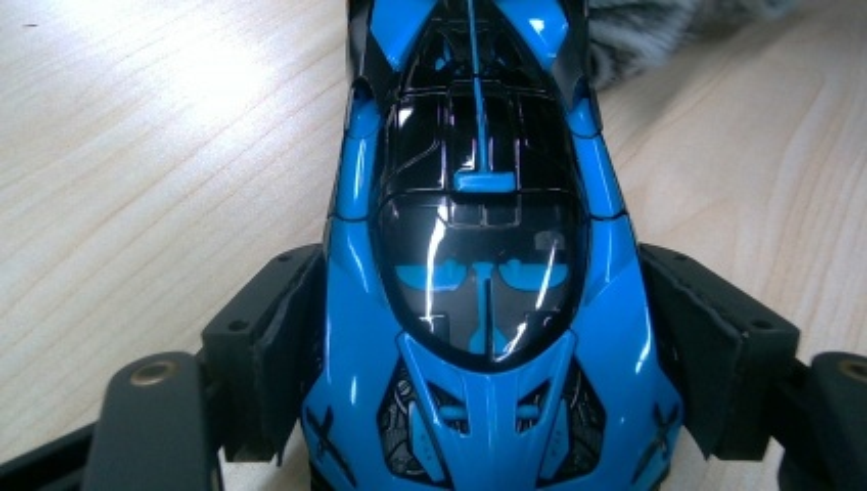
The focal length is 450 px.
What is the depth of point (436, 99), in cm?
8.6
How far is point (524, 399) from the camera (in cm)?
6.8
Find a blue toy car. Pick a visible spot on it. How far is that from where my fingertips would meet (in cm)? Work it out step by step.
Where the fingertips would meet: pixel (471, 275), depth ~ 11.4 cm
Blue toy car: pixel (491, 385), depth ~ 6.8 cm
Forward = object depth - fingertip depth = 6.8 - 11.4 = -4.6 cm
Right of the fingertips ~ -0.1 cm
Down from the fingertips ~ 1.4 cm
Distance = sqrt(forward**2 + right**2 + down**2) = sqrt((-4.6)**2 + (-0.1)**2 + 1.4**2) = 4.8 cm
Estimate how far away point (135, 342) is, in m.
0.105
